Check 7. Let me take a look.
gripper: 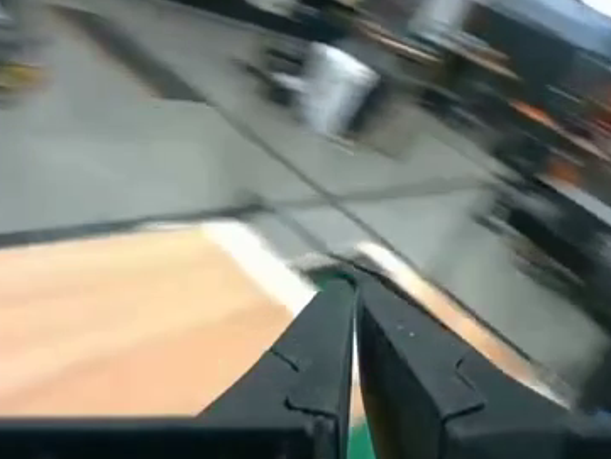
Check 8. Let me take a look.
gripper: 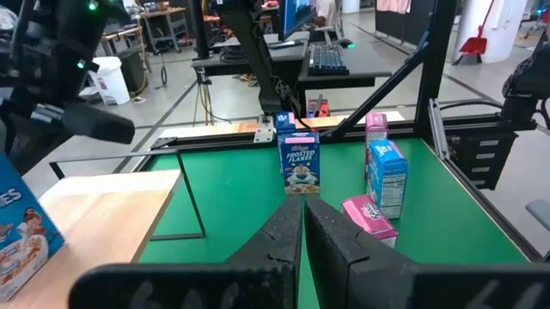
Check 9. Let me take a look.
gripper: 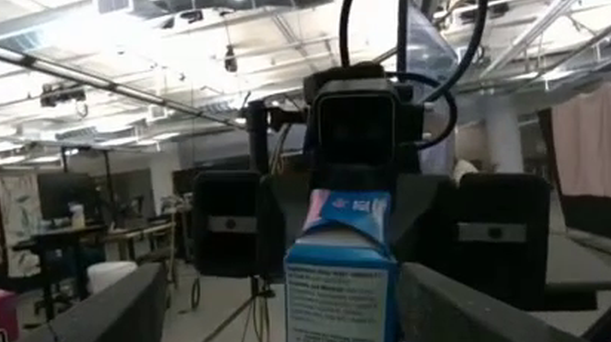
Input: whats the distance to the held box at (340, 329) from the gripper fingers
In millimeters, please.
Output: About 48 millimetres
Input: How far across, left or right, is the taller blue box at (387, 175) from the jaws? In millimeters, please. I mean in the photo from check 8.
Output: Right by 160 millimetres
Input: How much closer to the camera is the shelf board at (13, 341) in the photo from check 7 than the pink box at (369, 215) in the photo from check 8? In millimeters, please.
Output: 63 millimetres
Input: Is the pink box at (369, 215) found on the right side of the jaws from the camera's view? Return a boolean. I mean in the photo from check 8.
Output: True
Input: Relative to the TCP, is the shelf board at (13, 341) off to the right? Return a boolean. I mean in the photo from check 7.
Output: False
